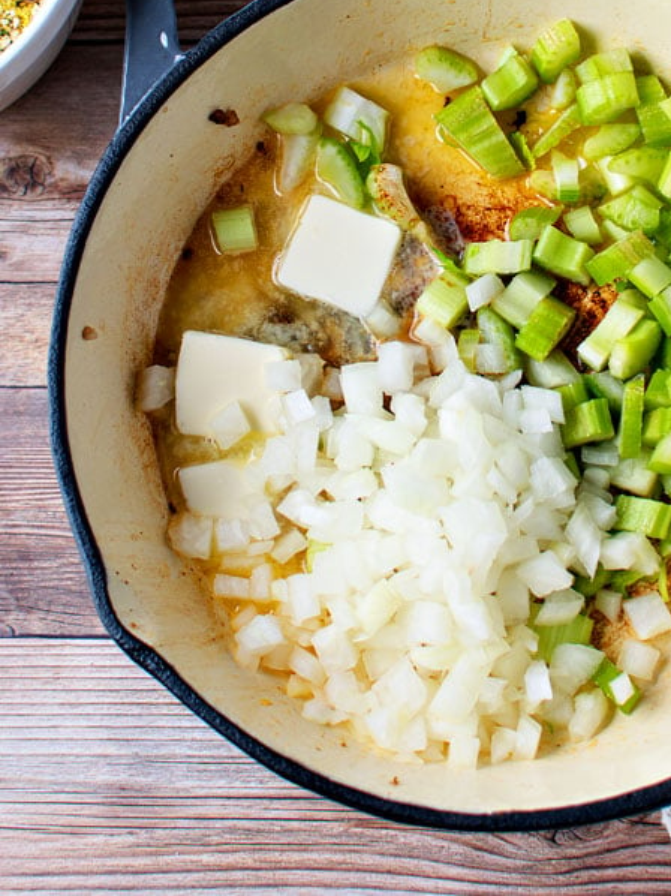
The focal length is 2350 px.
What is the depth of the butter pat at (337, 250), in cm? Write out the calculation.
Opposite edges: (289, 237), (389, 274)
Real size ≈ 3.7 cm
Apparent size = √((389 − 289)² + (274 − 237)²) = 107 px
Depth = focal length × real size ÷ apparent size = 2350 × 3.7 ÷ 107 = 81.3 cm
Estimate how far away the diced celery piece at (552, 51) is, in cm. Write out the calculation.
Opposite edges: (533, 68), (579, 31)
Real size ≈ 2.1 cm
Apparent size = √((579 − 533)² + (68 − 31)²) = 59 px
Depth = focal length × real size ÷ apparent size = 2350 × 2.1 ÷ 59 = 83.6 cm
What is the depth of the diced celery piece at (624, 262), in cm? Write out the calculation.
Opposite edges: (592, 279), (650, 241)
Real size ≈ 2.4 cm
Apparent size = √((650 − 592)² + (279 − 241)²) = 69 px
Depth = focal length × real size ÷ apparent size = 2350 × 2.4 ÷ 69 = 81.7 cm
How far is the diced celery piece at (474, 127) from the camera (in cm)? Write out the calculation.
Opposite edges: (456, 95), (504, 180)
Real size ≈ 3.4 cm
Apparent size = √((504 − 456)² + (180 − 95)²) = 98 px
Depth = focal length × real size ÷ apparent size = 2350 × 3.4 ÷ 98 = 81.5 cm
